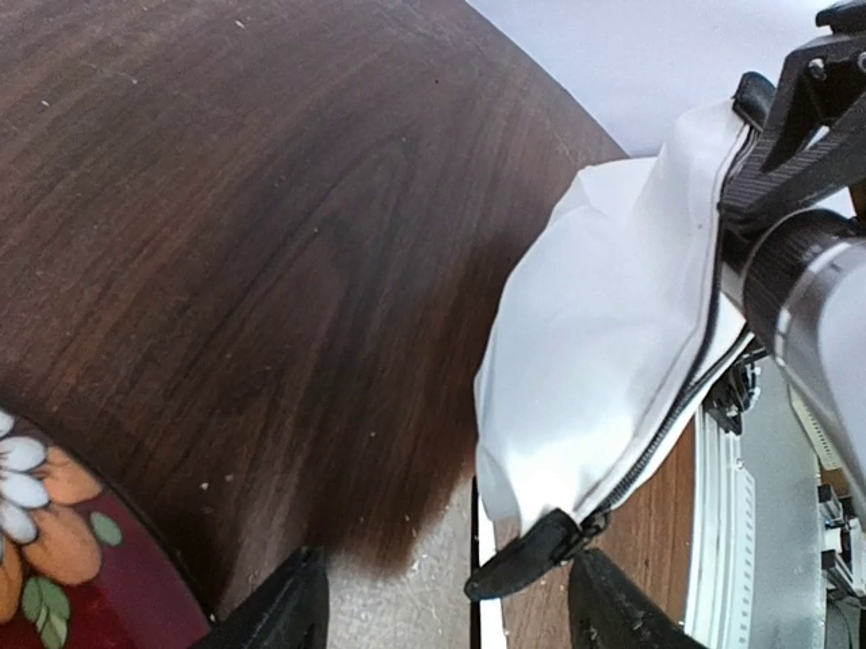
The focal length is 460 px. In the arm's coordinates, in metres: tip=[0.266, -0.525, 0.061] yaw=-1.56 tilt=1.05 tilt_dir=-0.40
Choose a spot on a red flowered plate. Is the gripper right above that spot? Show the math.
Red flowered plate: pixel (88, 580)
Going straight down, the gripper lands at: (362, 568)
Offset right in the picture ≈ -0.078 m
Offset up in the picture ≈ -0.013 m
Picture right, in the arm's axes = (cos(yaw), sin(yaw)) = (cos(-1.56), sin(-1.56)) = (0.011, -1.000)
Picture up, in the arm's axes = (-sin(yaw), cos(yaw)) = (1.000, 0.011)
Move = offset right × picture right + offset up × picture up = -0.078 × (0.011, -1.000) + (-0.013) × (1.000, 0.011) = (-0.014, 0.078) m
Target = tip + move = (0.266, -0.525) + (-0.014, 0.078) = (0.252, -0.447) m
Length of the move = √((-0.014)² + 0.078²) = 0.079 m
Lined up (within 0.02 m)? 0.079 ≥ 0.02, so no
